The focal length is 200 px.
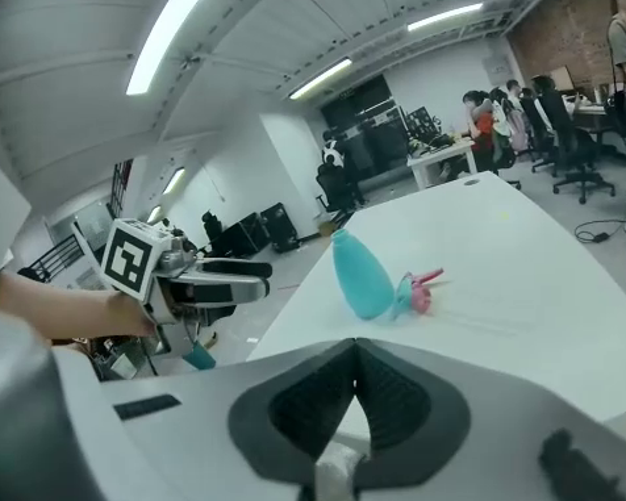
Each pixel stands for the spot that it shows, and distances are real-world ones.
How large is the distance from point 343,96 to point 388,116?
119.6 centimetres

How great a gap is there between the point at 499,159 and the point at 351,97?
3914 mm

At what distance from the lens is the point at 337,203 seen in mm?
3385

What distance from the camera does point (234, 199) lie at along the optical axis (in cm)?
404.3

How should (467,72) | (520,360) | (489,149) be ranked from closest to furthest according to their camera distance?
(520,360), (489,149), (467,72)

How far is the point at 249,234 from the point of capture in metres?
3.85

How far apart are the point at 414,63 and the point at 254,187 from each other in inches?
169.50

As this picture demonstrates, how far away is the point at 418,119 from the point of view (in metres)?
1.34

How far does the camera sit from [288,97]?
3521 mm

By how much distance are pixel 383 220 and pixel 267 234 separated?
367.3cm

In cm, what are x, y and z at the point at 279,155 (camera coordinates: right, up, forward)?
(-60.6, 157.9, 319.1)

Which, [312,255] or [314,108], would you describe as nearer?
[312,255]

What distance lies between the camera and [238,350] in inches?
72.55

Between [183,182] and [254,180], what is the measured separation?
218.4 cm

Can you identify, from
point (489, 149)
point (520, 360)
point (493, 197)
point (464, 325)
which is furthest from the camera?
point (489, 149)

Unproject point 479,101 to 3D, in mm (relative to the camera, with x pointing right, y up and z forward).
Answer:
(1521, 1462, 1186)

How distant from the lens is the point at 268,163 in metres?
3.34

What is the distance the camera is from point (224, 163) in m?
3.73

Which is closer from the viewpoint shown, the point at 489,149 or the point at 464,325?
the point at 464,325

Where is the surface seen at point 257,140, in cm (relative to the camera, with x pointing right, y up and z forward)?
(-103.1, 189.2, 321.3)

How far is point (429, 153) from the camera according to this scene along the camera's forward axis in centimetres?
144.8

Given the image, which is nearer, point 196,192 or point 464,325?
point 464,325

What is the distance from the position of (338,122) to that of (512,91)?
12.445 ft
